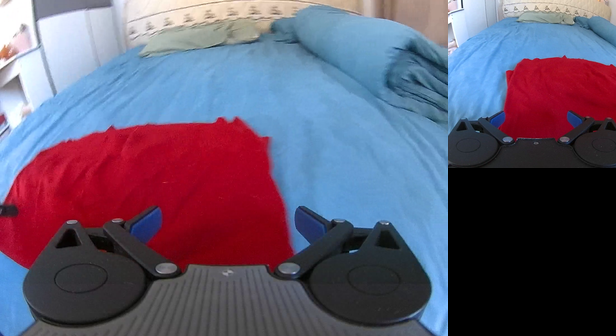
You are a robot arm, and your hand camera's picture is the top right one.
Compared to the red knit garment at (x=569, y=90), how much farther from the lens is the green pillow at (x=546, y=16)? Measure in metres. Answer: 0.664 metres.
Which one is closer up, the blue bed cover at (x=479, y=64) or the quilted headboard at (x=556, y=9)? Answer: The blue bed cover.
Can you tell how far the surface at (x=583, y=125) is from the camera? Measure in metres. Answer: 0.073 metres.
